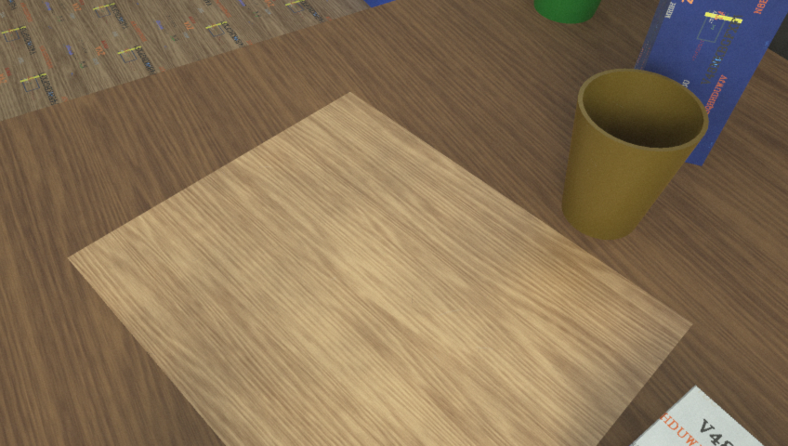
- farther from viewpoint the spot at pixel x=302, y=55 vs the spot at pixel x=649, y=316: The spot at pixel x=302, y=55
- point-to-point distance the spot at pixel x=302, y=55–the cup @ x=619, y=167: 32.2 centimeters
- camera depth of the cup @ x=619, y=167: 39.3 centimeters
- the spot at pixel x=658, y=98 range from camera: 42.9 centimeters
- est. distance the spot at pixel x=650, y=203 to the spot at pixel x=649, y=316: 7.5 centimeters
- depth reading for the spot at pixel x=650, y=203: 42.8 centimeters
